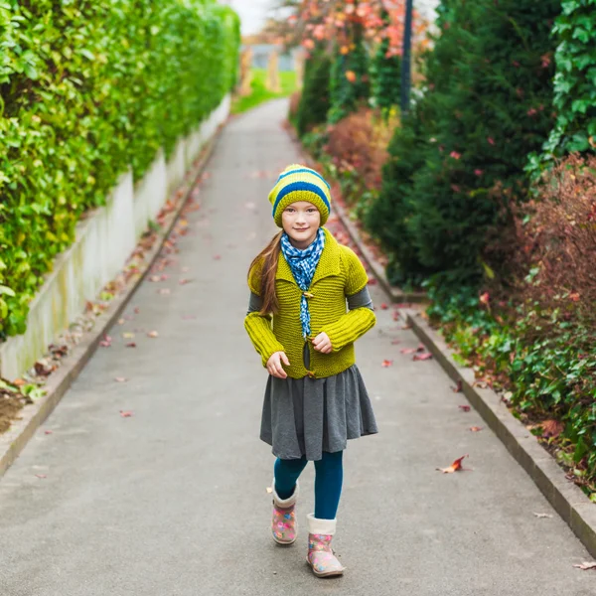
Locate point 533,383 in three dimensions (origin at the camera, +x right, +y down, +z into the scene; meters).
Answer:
(1.64, 0.60, 7.42)

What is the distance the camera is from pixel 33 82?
8.66 meters

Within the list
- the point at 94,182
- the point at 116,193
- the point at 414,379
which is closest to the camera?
the point at 414,379

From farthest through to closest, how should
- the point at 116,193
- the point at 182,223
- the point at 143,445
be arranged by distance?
the point at 182,223
the point at 116,193
the point at 143,445

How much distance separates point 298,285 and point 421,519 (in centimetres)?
168

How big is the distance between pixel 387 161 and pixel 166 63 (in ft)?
22.5

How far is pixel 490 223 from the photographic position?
33.7 feet

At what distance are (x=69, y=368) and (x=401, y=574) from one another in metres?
4.56

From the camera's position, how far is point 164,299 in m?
12.8

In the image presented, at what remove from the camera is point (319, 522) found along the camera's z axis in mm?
5047

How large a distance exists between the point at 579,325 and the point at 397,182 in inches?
237

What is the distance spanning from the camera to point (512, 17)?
9.67 m

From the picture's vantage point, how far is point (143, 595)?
488 centimetres

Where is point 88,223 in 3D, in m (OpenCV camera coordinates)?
(-2.26, -0.80, 11.56)

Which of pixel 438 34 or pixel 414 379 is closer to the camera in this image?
pixel 414 379

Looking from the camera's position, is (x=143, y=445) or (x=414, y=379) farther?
(x=414, y=379)

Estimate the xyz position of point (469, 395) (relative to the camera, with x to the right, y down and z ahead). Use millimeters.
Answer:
(1334, 761, 8312)

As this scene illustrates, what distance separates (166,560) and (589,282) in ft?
10.2

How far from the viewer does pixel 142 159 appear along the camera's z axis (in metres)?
16.4

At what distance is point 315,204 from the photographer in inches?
195

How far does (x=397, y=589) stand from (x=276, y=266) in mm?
1601

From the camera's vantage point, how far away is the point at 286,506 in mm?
5324

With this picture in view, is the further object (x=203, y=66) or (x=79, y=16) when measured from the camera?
(x=203, y=66)
